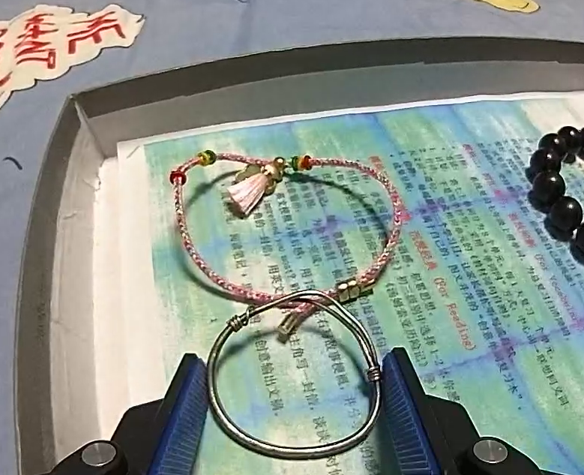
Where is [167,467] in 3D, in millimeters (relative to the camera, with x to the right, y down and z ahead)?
(-23, 43, 76)

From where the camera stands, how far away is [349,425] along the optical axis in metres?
0.119

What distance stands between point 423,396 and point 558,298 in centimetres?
8.8

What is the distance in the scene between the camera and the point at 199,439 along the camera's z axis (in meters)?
0.110

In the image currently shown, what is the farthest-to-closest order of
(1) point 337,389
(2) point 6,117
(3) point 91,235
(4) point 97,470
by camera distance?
(2) point 6,117 → (3) point 91,235 → (1) point 337,389 → (4) point 97,470

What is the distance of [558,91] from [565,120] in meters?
0.028

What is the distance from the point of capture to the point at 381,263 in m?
0.152

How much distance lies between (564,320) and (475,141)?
9.3 centimetres

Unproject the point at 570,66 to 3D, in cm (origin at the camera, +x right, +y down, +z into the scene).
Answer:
(16.0, -10.0, 21.8)

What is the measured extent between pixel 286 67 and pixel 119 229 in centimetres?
9.5

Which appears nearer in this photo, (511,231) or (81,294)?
(81,294)

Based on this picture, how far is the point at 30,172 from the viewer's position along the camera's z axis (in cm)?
17.7

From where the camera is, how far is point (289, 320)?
0.139 metres

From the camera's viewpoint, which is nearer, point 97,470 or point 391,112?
point 97,470

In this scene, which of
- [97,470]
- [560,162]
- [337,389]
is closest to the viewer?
[97,470]

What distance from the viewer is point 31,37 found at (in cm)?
25.9

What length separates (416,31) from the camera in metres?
0.269

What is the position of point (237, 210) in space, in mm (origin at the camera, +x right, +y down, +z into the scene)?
(-20, -10, 167)

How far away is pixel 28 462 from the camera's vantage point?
0.081 m

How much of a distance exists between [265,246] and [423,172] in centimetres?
7.4

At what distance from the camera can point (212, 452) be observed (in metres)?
0.112

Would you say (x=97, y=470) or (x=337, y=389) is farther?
(x=337, y=389)

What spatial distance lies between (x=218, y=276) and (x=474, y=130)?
0.137 metres
